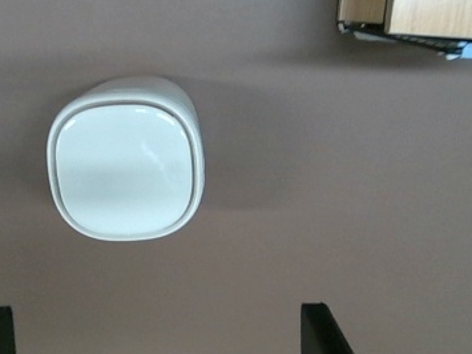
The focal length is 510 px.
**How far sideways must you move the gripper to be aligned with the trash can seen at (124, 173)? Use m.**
0.052 m to the left

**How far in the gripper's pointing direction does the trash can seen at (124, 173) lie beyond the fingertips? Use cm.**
28.1 cm

